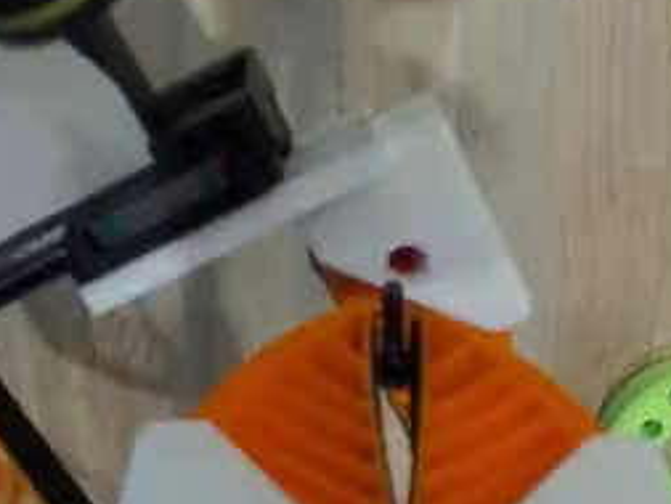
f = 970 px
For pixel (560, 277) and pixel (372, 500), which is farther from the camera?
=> Pixel (560, 277).
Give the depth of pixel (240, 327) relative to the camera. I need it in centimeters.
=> 42 cm.
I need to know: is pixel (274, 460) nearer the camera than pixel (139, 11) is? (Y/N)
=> Y.
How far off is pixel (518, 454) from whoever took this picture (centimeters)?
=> 16 cm.
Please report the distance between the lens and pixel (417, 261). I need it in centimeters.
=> 23 cm.
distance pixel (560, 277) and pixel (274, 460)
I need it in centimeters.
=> 28 cm.
